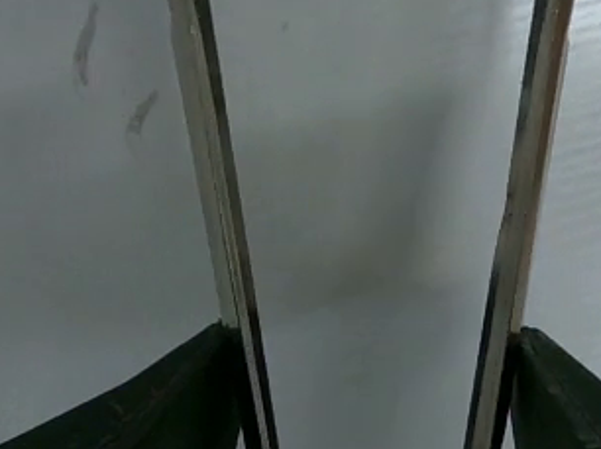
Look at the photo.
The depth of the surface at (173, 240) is 17.3 cm.
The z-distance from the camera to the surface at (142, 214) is 17.3 cm.
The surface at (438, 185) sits 16.3 cm from the camera.
